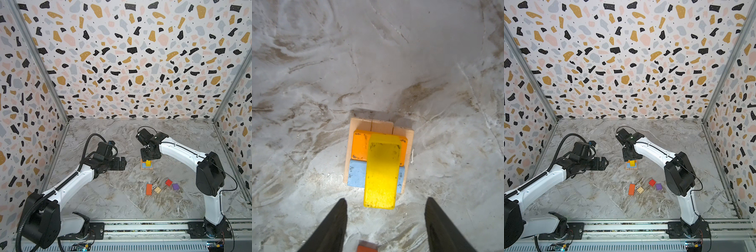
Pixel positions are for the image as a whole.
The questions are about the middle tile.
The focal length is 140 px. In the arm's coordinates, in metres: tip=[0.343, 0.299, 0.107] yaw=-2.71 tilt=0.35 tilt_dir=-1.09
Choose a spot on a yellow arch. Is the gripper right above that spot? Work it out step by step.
Yellow arch: at (381, 170)
Spot straight below the gripper: (385, 183)
Gap right in the picture ≈ -0.003 m
Gap up in the picture ≈ 0.011 m
Picture right, in the arm's axes = (cos(yaw), sin(yaw)) = (cos(-2.71), sin(-2.71)) = (-0.908, -0.418)
Picture up, in the arm's axes = (-sin(yaw), cos(yaw)) = (0.418, -0.908)
Move = gap right × picture right + gap up × picture up = -0.003 × (-0.908, -0.418) + 0.011 × (0.418, -0.908) = (0.007, -0.009) m
Goal = tip + move = (0.343, 0.299) + (0.007, -0.009) = (0.350, 0.290) m
Distance to move = √(0.007² + (-0.009)²) = 0.011 m
Lined up (within 0.02 m)? 0.011 < 0.02, so yes
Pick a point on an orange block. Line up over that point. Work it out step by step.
Orange block: at (360, 145)
Spot straight below the gripper: (385, 183)
Gap right in the picture ≈ -0.026 m
Gap up in the picture ≈ 0.024 m
Picture right, in the arm's axes = (cos(yaw), sin(yaw)) = (cos(-2.71), sin(-2.71)) = (-0.908, -0.418)
Picture up, in the arm's axes = (-sin(yaw), cos(yaw)) = (0.418, -0.908)
Move = gap right × picture right + gap up × picture up = -0.026 × (-0.908, -0.418) + 0.024 × (0.418, -0.908) = (0.034, -0.011) m
Goal = tip + move = (0.343, 0.299) + (0.034, -0.011) = (0.377, 0.288) m
Distance to move = √(0.034² + (-0.011)²) = 0.036 m
Lined up to begin with (within 0.02 m)? 0.036 ≥ 0.02, so no
